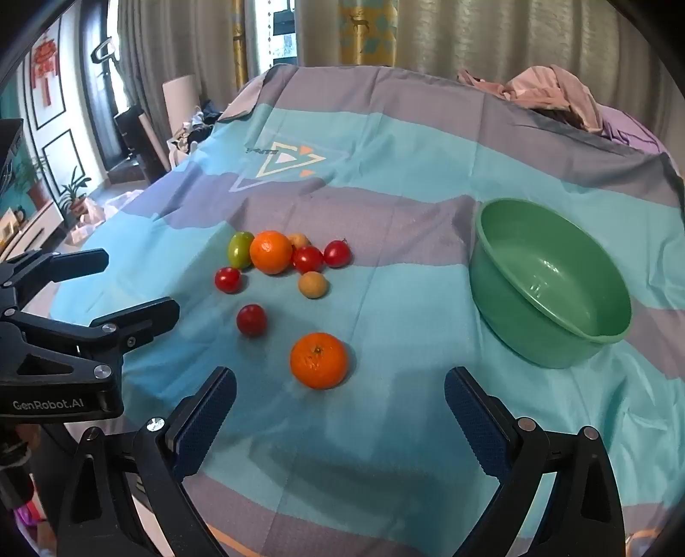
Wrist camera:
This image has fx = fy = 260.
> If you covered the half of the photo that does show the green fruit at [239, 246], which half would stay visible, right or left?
Right.
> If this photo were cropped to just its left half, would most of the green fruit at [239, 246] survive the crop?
Yes.
